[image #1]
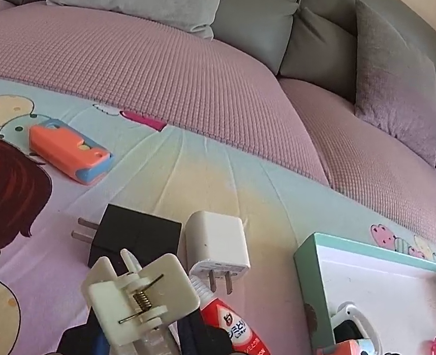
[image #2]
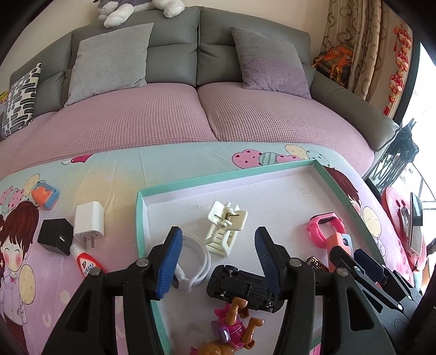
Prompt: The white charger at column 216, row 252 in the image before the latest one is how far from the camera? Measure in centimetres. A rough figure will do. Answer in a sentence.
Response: The depth of the white charger at column 216, row 252 in the image before the latest one is 21 cm.

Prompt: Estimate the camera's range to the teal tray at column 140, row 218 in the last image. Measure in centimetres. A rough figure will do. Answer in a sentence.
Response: The teal tray at column 140, row 218 in the last image sits 17 cm from the camera.

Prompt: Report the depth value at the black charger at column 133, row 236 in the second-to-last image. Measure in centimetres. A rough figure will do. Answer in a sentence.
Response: The distance between the camera and the black charger at column 133, row 236 in the second-to-last image comes out to 18 cm.

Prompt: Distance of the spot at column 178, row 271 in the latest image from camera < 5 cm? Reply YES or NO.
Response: NO

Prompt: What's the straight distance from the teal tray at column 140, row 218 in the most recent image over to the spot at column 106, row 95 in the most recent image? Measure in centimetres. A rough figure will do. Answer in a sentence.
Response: The spot at column 106, row 95 in the most recent image lies at a distance from the teal tray at column 140, row 218 in the most recent image of about 60 cm.

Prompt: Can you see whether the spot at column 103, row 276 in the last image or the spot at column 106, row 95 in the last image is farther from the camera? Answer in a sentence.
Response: In terms of distance to the camera, between the spot at column 103, row 276 in the last image and the spot at column 106, row 95 in the last image the larger belongs to the spot at column 106, row 95 in the last image.

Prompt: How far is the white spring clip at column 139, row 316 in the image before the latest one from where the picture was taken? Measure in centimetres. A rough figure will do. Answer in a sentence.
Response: In camera coordinates, the white spring clip at column 139, row 316 in the image before the latest one has a depth of 9 cm.

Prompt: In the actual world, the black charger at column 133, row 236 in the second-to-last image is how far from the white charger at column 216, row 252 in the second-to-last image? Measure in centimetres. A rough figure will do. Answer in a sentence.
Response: The black charger at column 133, row 236 in the second-to-last image and the white charger at column 216, row 252 in the second-to-last image are 6 cm apart.

